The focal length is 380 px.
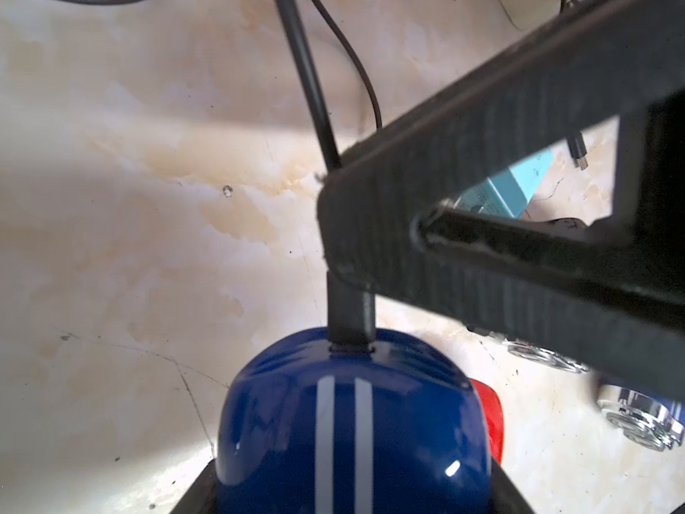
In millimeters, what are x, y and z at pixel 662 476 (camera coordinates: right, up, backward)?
(238, -153, -277)

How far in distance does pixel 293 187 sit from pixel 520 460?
0.185 m

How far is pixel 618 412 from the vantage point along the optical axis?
0.729ft

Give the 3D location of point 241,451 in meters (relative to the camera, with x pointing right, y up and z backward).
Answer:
(-0.018, -0.033, -0.068)

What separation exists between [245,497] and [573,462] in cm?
23.7

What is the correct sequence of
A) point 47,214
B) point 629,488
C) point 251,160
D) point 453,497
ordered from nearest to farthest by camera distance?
point 453,497, point 47,214, point 251,160, point 629,488

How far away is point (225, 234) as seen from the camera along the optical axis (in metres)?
0.137

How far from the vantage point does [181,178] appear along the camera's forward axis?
131mm

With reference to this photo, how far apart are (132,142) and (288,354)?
9.3 centimetres

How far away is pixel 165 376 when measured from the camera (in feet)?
0.417

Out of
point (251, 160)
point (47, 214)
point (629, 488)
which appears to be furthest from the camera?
point (629, 488)

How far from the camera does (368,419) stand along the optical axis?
6.5 cm

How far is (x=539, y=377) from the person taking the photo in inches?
8.44

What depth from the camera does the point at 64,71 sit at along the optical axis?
0.384ft

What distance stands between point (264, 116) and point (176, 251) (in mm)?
57

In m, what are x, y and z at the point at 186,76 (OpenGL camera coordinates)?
(-0.054, 0.058, -0.133)

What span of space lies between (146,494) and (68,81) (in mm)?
125

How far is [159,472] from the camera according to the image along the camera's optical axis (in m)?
0.125

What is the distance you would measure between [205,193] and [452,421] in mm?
107

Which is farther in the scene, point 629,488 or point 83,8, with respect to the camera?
point 629,488

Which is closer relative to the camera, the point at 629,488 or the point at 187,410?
the point at 187,410

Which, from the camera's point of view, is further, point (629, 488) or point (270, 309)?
point (629, 488)

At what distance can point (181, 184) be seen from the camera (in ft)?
0.430
